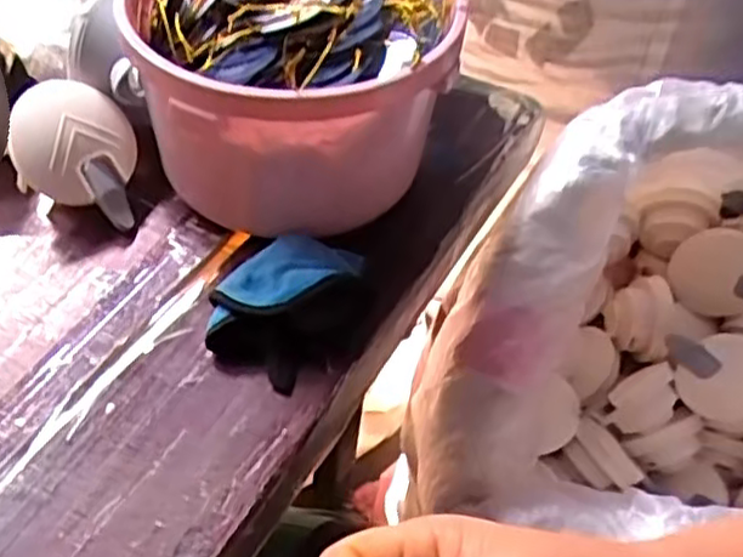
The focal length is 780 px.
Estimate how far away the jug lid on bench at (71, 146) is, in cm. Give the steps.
Edge pixels: (28, 88), (131, 229)
Physical size ≈ 12.5 cm
Size in pixels = √((131 - 28)² + (229 - 88)²) = 175 px
Depth = focal length · physical size / size in pixels = 780 · 12.5 / 175 = 55.7 cm
